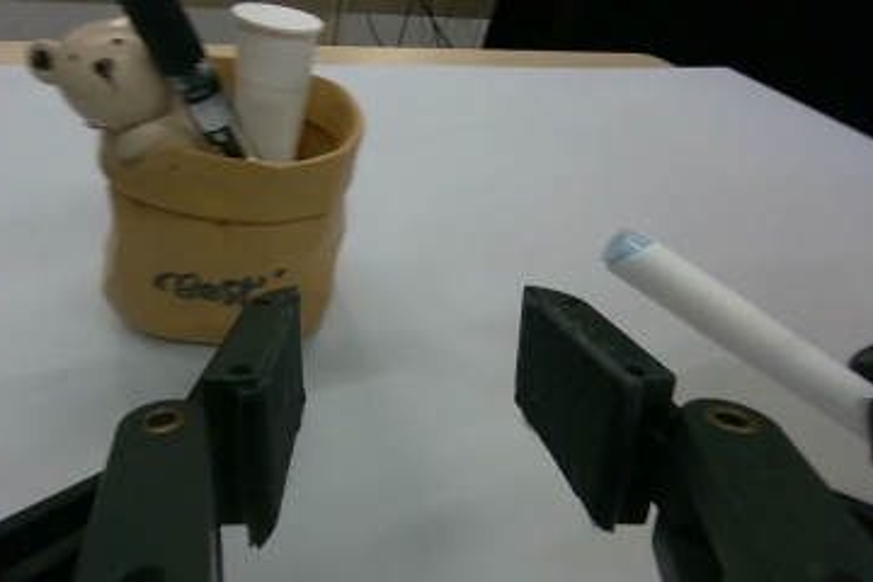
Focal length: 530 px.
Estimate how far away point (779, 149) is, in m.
0.435
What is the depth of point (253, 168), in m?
0.137
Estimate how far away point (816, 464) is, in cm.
19.7
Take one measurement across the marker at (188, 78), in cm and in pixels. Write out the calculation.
Physical span ≈ 1.0 cm
Edge pixels: (173, 87), (211, 66)
Apparent span = √((211 − 173)² + (87 − 66)²) = 43 px
